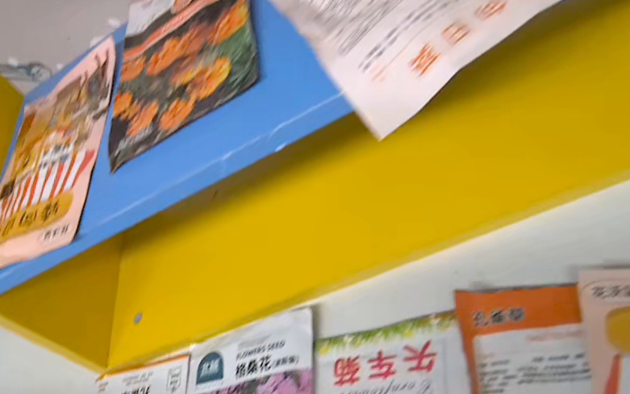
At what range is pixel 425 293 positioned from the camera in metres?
0.354

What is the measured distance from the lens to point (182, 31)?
38.0cm

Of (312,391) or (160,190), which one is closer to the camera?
(160,190)

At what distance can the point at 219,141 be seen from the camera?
0.969 ft

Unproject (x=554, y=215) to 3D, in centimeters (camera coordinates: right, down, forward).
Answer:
(14.4, 1.3, 34.4)

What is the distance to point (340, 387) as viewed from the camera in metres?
0.337

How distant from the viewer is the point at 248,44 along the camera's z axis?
324mm

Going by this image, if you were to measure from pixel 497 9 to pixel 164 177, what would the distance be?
180 millimetres

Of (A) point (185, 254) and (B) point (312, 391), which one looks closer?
(B) point (312, 391)

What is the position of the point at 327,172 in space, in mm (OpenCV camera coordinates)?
(8, -16, 442)

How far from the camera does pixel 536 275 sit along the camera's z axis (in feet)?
1.073

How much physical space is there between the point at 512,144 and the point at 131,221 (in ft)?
0.810

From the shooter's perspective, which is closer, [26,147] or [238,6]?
[238,6]

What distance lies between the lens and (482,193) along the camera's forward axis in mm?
366

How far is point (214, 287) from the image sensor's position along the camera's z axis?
0.431 meters

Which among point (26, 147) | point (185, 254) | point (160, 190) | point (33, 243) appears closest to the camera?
point (160, 190)

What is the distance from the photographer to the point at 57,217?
0.329 m

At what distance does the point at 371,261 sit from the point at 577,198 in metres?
0.129

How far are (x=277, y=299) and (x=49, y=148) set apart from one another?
19.3 cm

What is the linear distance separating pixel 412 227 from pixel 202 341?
182 mm

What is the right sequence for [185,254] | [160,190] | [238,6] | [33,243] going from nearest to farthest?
[160,190] → [33,243] → [238,6] → [185,254]

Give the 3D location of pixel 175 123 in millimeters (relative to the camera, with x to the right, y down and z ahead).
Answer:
(-82, -38, 318)

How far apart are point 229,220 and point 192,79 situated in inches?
6.14
